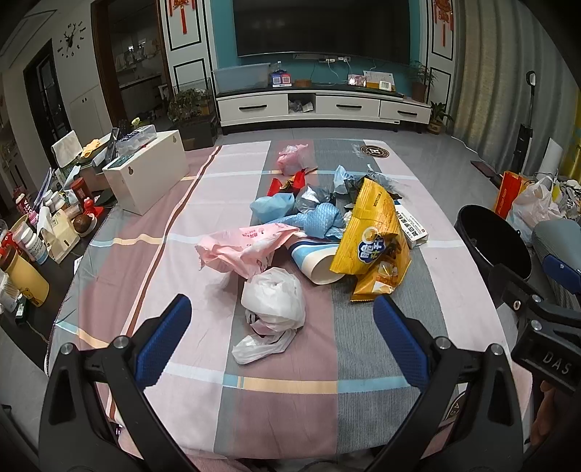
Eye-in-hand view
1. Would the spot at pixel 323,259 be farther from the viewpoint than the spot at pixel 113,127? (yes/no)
No
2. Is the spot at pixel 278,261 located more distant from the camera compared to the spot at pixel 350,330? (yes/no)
Yes
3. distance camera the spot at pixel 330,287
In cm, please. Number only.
27.2
